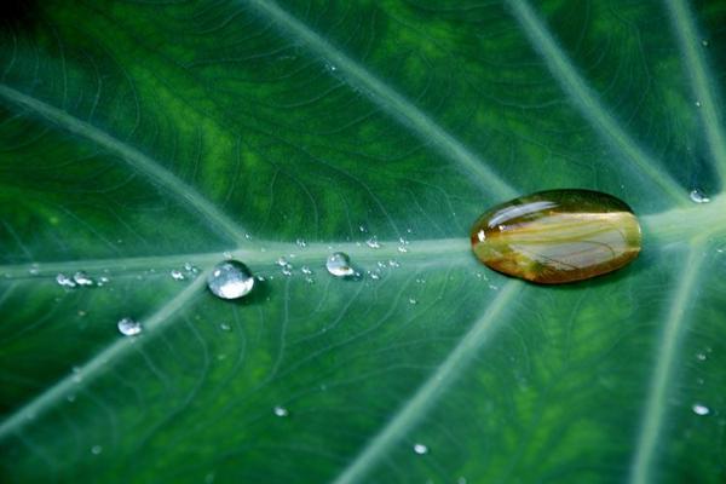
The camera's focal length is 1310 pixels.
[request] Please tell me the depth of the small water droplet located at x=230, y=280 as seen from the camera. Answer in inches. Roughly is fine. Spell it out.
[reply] Five inches
